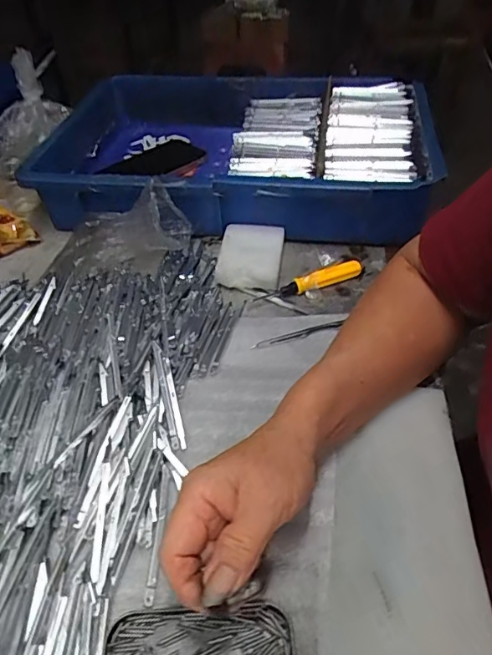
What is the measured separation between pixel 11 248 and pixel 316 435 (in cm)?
39.0

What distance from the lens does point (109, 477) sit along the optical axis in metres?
0.324

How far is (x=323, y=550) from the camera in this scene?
0.293m

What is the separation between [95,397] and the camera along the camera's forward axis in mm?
363

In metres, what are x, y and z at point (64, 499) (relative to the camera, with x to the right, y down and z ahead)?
(-0.116, 0.110, 0.317)

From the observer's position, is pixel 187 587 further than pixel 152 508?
No

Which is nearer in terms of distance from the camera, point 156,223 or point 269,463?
point 269,463

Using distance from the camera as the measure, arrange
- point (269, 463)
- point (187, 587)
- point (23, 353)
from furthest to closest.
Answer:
point (23, 353) > point (269, 463) > point (187, 587)

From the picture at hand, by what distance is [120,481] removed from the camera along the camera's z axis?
1.060 feet

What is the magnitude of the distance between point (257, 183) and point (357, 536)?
310mm

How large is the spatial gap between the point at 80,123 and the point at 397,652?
0.570 meters

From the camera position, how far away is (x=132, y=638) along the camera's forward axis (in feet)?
0.897

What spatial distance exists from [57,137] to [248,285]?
269mm

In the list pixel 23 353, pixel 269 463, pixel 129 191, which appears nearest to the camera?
pixel 269 463

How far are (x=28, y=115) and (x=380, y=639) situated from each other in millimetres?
568

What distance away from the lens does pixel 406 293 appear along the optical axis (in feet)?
1.162

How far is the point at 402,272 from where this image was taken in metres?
0.366

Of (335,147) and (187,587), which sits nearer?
(187,587)

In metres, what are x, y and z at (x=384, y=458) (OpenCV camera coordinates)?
(0.094, 0.089, 0.335)

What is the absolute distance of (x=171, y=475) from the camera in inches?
13.36

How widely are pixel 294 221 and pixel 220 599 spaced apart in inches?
13.96

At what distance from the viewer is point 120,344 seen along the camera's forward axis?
15.64 inches

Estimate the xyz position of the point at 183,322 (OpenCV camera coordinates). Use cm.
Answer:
(-5.3, -0.4, 42.2)
